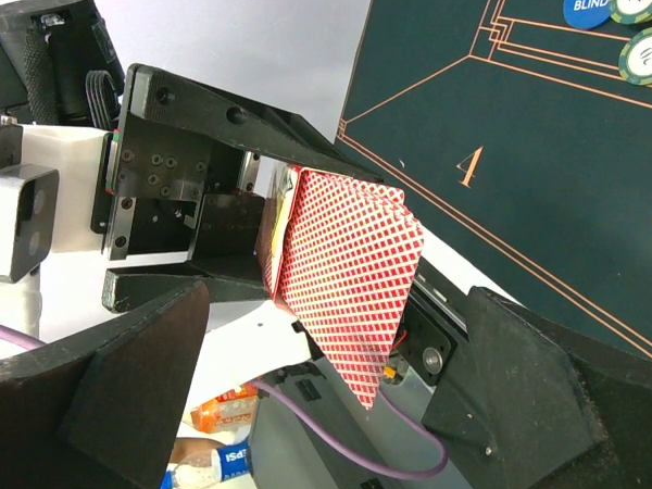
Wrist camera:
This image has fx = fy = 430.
How far does the arm still need to advance before the fingertips are even with the blue button at (585, 7)? In millimeters, please. Leave out the unit.
278
Could you tell me how far to the left or right the green chip at (650, 54) is from the fingers? In millimeters, please. Leave out the unit. Positive means left.
-221
How much lateral travel brings the tool tip in line with the blue button at (585, 7)? In millimeters, please. Leave out the unit. Positive means left.
-195
How much reach is still needed along the approach axis to get level with the green chip at (650, 54)? In millimeters, please. Leave out the unit.
214
